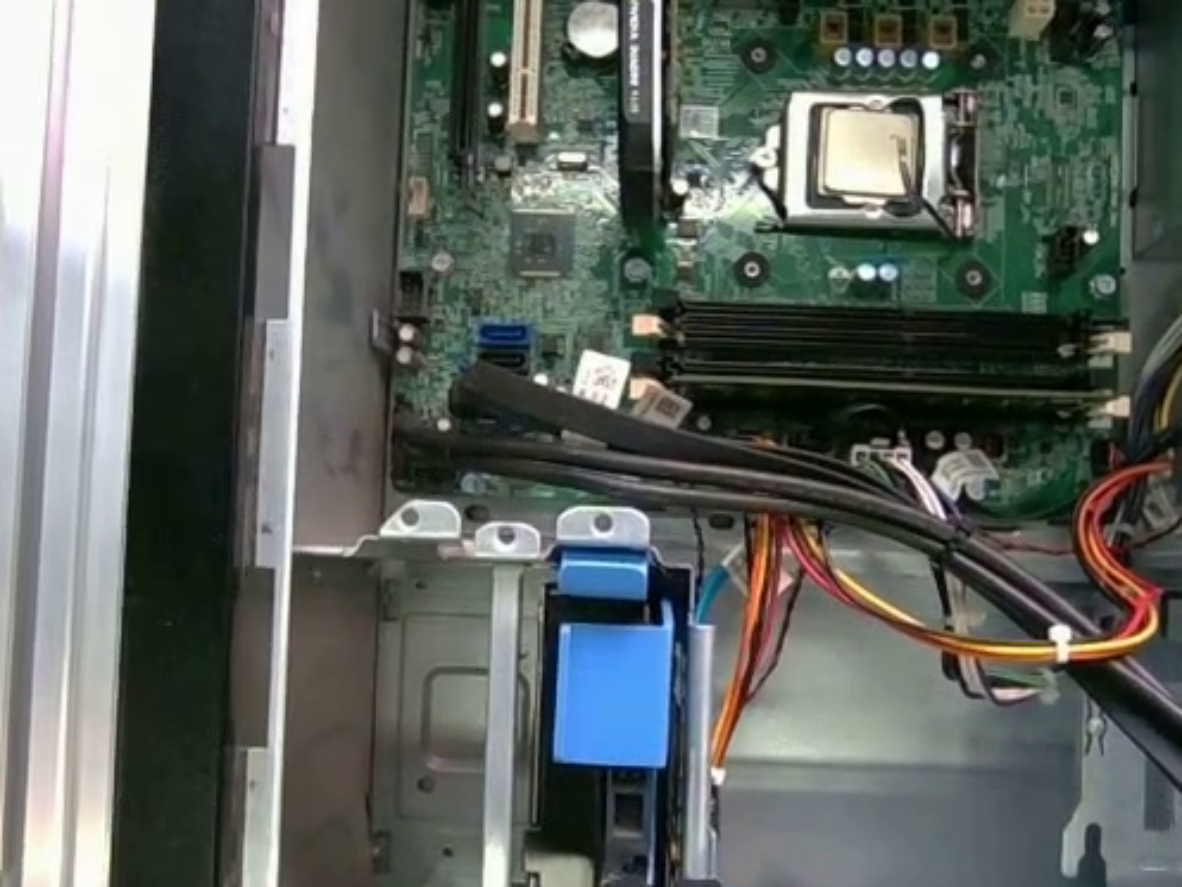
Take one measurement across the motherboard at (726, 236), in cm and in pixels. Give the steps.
Physical span ≈ 24.6 cm
Opposite edges: (400, 236), (1121, 236)
Apparent span = 1121 − 400 = 721 px
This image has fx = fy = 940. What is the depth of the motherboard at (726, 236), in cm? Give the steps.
Distance from the camera = focal length × physical span ÷ apparent span = 940 × 24.6 ÷ 721 = 32.1 cm
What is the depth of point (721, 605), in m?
0.33
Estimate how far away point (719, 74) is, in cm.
32.2
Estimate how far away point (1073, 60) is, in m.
0.32
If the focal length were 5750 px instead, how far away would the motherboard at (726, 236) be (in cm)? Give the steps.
Distance from the camera = focal length × physical span ÷ apparent span = 5750 × 24.6 ÷ 721 = 196.2 cm
